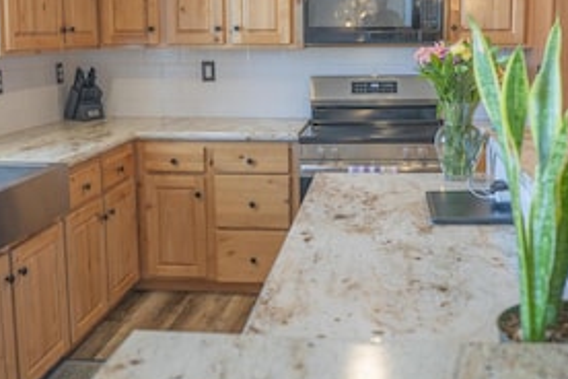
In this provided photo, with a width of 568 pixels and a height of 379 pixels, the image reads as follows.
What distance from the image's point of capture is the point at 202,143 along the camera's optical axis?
3.59 metres

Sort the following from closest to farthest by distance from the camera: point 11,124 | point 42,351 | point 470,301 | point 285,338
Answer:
point 285,338 < point 470,301 < point 42,351 < point 11,124

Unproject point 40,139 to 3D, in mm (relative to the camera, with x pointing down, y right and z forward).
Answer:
(-249, -1163, 3314)

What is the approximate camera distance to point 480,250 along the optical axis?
161 centimetres

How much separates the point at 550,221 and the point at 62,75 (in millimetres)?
3595

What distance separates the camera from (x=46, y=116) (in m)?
3.88

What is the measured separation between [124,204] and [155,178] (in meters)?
0.23

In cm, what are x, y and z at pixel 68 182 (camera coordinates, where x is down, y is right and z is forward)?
(-4, -87, 284)

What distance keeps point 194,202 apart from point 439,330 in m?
2.54

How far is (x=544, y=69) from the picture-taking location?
1.01 m

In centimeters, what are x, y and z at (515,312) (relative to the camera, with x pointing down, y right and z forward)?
(20, 38, 113)

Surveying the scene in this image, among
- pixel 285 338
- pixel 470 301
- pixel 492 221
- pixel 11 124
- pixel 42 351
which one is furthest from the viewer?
pixel 11 124

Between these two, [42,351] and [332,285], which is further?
[42,351]

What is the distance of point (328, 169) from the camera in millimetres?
3492

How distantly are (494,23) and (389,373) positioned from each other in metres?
3.04

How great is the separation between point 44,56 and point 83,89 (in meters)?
0.29

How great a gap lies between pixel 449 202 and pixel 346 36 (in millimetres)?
1892

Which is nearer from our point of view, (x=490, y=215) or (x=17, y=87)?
(x=490, y=215)

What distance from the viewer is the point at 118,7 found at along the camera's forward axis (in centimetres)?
378

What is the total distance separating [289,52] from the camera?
400 centimetres

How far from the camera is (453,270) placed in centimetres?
149

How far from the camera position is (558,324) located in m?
1.05

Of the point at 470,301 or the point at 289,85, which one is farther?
the point at 289,85
